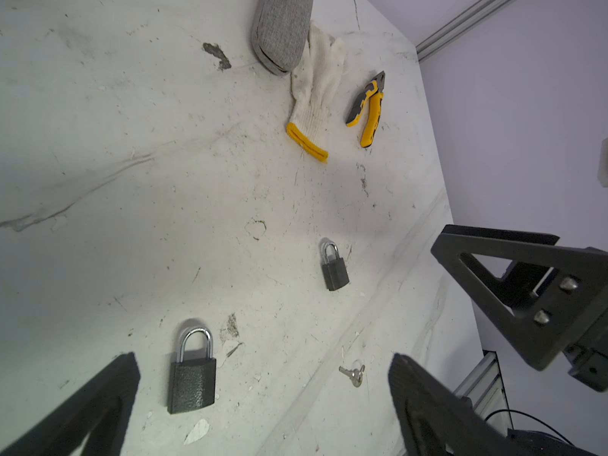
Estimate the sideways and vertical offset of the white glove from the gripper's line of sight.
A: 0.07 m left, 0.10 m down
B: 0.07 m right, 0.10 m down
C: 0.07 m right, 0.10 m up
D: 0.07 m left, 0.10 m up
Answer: C: 0.07 m right, 0.10 m up
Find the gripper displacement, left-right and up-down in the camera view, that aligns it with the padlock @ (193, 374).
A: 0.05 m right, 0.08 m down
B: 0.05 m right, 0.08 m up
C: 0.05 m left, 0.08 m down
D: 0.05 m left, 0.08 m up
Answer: C: 0.05 m left, 0.08 m down
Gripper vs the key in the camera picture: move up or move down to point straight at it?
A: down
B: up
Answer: A: down
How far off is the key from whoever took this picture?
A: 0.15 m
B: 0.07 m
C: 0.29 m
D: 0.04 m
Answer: C: 0.29 m
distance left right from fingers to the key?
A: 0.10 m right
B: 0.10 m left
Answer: A: 0.10 m right
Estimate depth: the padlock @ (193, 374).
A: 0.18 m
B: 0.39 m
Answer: A: 0.18 m
